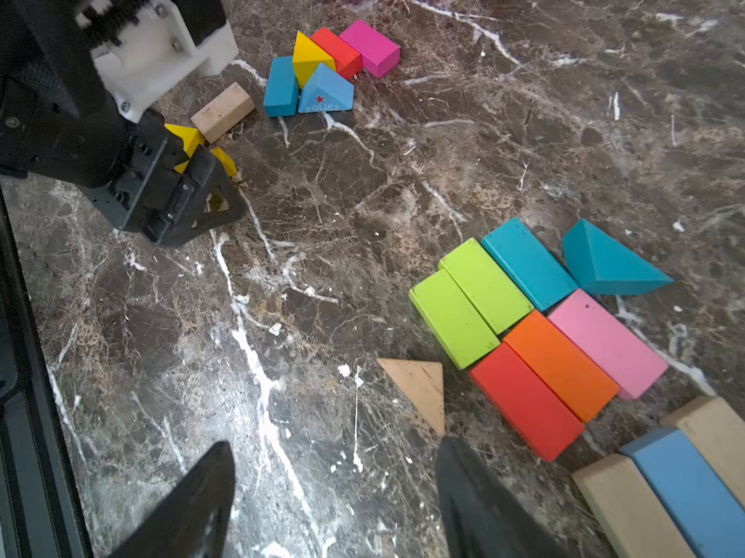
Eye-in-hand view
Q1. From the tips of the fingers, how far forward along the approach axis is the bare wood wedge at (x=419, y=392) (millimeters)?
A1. Estimated 79 mm.

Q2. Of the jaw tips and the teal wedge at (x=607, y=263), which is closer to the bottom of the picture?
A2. The jaw tips are nearer the bottom of the picture than the teal wedge at (x=607, y=263).

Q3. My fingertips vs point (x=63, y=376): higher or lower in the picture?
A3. In the picture, the fingertips appear lower than point (x=63, y=376).

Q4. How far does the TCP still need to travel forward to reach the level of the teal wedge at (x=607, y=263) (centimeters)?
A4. Approximately 11 cm.

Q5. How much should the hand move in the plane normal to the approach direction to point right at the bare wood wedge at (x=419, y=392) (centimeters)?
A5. Go 5 cm right and 6 cm down.

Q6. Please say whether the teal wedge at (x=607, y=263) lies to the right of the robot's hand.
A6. Yes.

